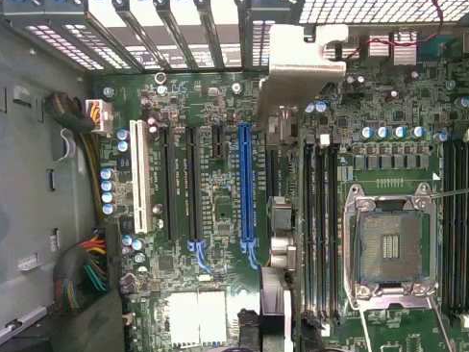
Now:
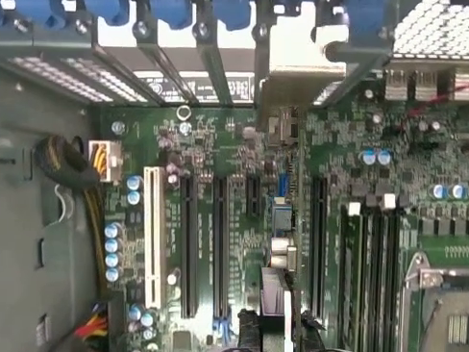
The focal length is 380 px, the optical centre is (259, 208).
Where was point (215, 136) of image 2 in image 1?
[186, 95]
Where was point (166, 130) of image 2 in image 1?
[147, 92]
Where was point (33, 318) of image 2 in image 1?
[47, 228]
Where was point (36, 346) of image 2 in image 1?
[50, 251]
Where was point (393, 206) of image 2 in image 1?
[328, 143]
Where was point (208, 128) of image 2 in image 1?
[180, 89]
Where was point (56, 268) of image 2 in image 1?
[63, 194]
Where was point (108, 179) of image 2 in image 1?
[101, 129]
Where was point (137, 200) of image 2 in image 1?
[126, 148]
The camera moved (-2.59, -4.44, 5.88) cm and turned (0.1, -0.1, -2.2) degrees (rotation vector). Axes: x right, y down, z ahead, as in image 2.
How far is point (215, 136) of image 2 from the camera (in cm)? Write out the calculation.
In image 1: (186, 95)
Lens distortion: small
With the camera's turn undone = (186, 95) rotated by (-0.1, 0.1, 2.2) degrees = (191, 93)
Parallax in y = 93 - 136 = -43 px
Pixels from centre = 93 - 208 = -115 px
Depth = (focal length * move down - pixels from centre * move ahead) / parallax = (380 * (-4.44) - (-115) * 5.88) / (-43) = (-1687.2 - (-676.2)) / (-43) = -1011 / (-43) = 23.5 cm
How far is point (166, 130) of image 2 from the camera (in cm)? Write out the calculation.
In image 1: (147, 92)
Lens distortion: small
With the camera's turn undone = (147, 92) rotated by (-0.1, 0.1, 2.2) degrees = (152, 89)
Parallax in y = 89 - 130 = -41 px
Pixels from centre = 89 - 208 = -119 px
Depth = (focal length * move down - pixels from centre * move ahead) / parallax = (380 * (-4.44) - (-119) * 5.88) / (-41) = (-1687.2 - (-699.72)) / (-41) = -987.48 / (-41) = 24.1 cm
